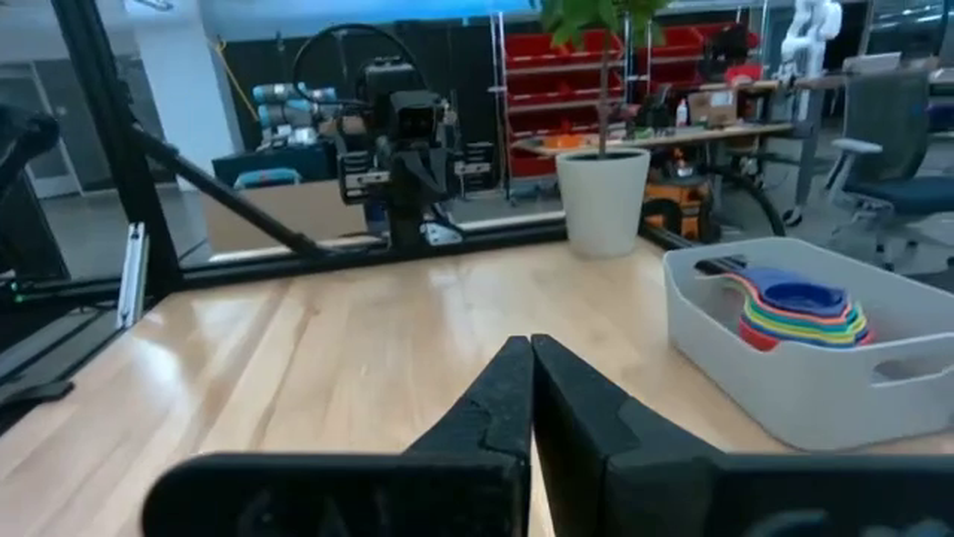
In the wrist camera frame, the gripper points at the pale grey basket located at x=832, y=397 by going down.
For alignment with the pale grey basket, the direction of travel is right.
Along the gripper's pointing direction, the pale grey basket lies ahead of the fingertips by 5.9 inches.
